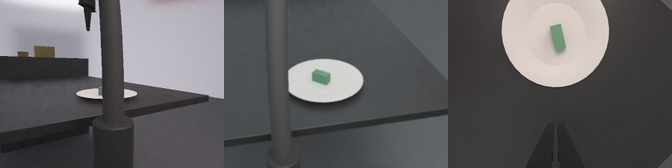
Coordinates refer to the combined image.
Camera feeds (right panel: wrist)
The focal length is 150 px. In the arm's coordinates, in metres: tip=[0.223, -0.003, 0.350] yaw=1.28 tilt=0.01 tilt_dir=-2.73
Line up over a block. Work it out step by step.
Block: pixel (558, 37)
Spot straight below the gripper: (557, 71)
Gap right in the picture ≈ 0.002 m
Gap up in the picture ≈ 0.088 m
Picture right, in the arm's axes = (cos(yaw), sin(yaw)) = (cos(1.28), sin(1.28)) = (0.287, 0.958)
Picture up, in the arm's axes = (-sin(yaw), cos(yaw)) = (-0.958, 0.287)
Move = gap right × picture right + gap up × picture up = 0.002 × (0.287, 0.958) + 0.088 × (-0.958, 0.287) = (-0.084, 0.027) m
Target = tip + move = (0.223, -0.003) + (-0.084, 0.027) = (0.139, 0.024) m
Distance to move = √((-0.084)² + 0.027²) = 0.088 m
Lined up already (within 0.02 m)? 0.088 ≥ 0.02, so no
